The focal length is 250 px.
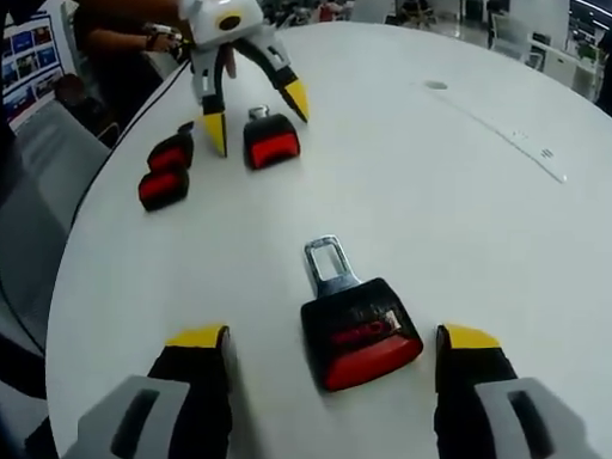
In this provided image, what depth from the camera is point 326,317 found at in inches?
4.38

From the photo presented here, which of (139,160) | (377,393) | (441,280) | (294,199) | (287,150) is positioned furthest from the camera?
(139,160)

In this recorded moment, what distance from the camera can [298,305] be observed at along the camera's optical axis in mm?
145

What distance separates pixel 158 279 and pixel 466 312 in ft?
0.713

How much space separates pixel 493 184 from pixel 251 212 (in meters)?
0.213

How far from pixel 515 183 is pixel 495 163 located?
3.3cm

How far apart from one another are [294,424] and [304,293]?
0.257ft

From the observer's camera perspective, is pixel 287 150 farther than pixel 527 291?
Yes

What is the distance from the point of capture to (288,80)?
24.0 centimetres

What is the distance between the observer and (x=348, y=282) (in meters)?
0.141

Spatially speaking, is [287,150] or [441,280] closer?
[441,280]

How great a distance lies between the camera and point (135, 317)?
154mm

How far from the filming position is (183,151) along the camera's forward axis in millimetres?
253

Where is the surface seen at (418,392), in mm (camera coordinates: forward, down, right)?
(98, 83, 54)

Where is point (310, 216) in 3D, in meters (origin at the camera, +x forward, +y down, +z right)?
(0.189, -0.009, 0.003)

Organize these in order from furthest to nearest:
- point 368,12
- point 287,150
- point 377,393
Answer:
point 368,12, point 287,150, point 377,393

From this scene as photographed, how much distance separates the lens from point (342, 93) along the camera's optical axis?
13.91 inches

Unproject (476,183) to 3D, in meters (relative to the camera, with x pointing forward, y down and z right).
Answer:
(0.182, -0.039, 0.148)

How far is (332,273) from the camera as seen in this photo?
15.5 centimetres

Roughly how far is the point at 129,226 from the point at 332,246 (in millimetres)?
221

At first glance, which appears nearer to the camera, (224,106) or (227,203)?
(227,203)

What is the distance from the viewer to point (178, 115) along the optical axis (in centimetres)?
45.3

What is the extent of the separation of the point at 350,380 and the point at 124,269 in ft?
0.688
